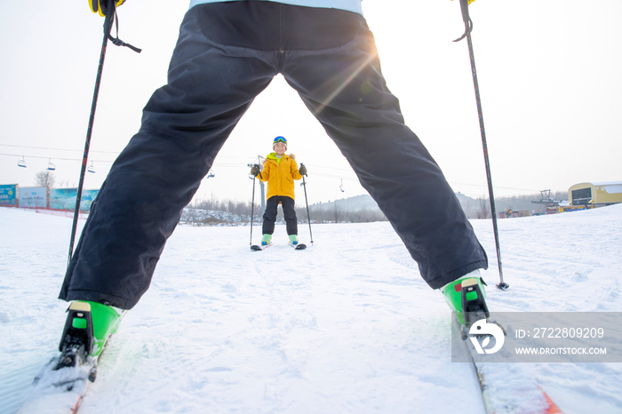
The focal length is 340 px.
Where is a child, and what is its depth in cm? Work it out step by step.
Position in the image: (280, 189)
Endpoints: (268, 243), (280, 137)
Span in pixels = √((280 - 268)² + (243 - 137)²) = 107 px
Actual span ≈ 121.0 cm
Depth = focal length × actual span / span in pixels = 340 × 121.0 / 107 = 384.5 cm
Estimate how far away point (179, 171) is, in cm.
126.1
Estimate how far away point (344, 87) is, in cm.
132.4
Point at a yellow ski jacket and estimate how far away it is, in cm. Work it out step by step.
Position in the image: (280, 175)
Endpoints: (274, 153), (282, 195)
Span in pixels = √((282 - 274)² + (195 - 153)²) = 43 px
Actual span ≈ 49.4 cm
Depth = focal length × actual span / span in pixels = 340 × 49.4 / 43 = 390.6 cm
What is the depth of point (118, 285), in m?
1.183
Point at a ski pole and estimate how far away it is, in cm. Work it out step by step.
Position in the image: (252, 203)
Endpoints: (251, 245), (252, 164)
Span in pixels = √((252 - 251)² + (245 - 164)²) = 81 px
Actual span ≈ 105.1 cm
Depth = focal length × actual span / span in pixels = 340 × 105.1 / 81 = 441.2 cm
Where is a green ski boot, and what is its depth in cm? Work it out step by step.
Position in the image: (86, 331)
Endpoints: (58, 369), (107, 305)
Span in pixels = √((107 - 58)² + (369 - 305)²) = 81 px
Actual span ≈ 27.4 cm
Depth = focal length × actual span / span in pixels = 340 × 27.4 / 81 = 115.0 cm
